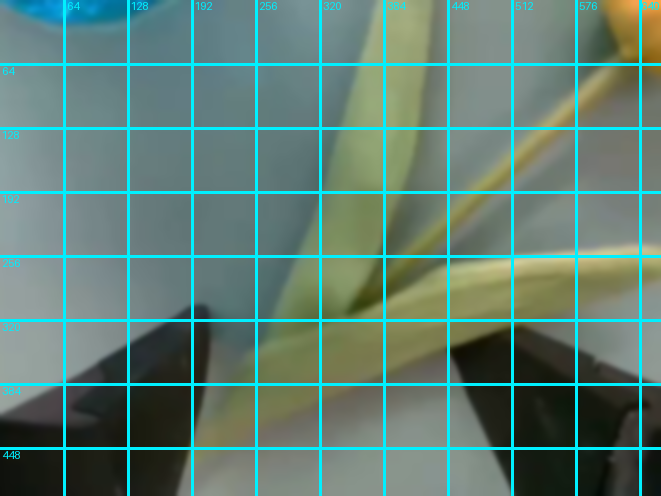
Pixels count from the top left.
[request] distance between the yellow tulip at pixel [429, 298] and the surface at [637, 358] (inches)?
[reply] 2.2
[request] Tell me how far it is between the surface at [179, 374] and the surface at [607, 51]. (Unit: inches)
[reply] 3.9
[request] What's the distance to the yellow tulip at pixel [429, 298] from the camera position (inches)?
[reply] 3.6
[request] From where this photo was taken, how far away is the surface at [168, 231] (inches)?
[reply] 3.7
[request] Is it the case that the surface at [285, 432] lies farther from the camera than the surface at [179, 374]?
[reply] Yes
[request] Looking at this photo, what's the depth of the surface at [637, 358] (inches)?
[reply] 4.2
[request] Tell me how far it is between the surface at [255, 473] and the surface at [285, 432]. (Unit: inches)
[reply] 0.6
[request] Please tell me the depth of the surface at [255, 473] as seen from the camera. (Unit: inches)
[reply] 4.5
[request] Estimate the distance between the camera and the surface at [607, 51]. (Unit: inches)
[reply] 3.4
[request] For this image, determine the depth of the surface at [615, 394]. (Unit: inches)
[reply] 2.7
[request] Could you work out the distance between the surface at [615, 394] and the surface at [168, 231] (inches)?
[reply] 3.3
